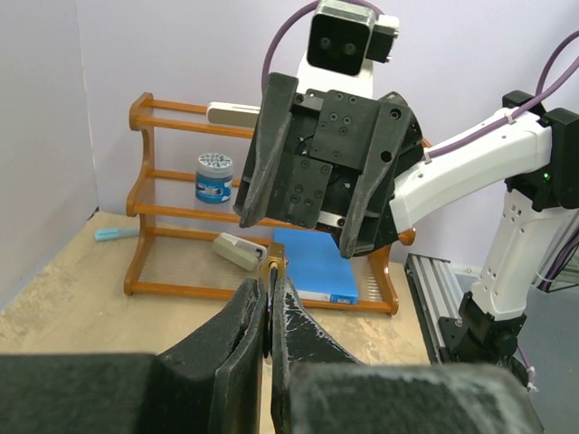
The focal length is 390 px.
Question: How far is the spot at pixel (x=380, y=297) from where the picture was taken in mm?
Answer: That's 763 millimetres.

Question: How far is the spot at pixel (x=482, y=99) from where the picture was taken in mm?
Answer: That's 755 millimetres.

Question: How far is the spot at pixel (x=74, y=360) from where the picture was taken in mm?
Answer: That's 34 millimetres.

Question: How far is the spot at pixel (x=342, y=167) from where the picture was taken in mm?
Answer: That's 282 millimetres.

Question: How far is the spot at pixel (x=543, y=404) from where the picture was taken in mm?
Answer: That's 612 millimetres.

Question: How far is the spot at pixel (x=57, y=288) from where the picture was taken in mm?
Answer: That's 666 millimetres.

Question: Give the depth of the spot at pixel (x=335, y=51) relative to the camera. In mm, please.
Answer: 278 millimetres.

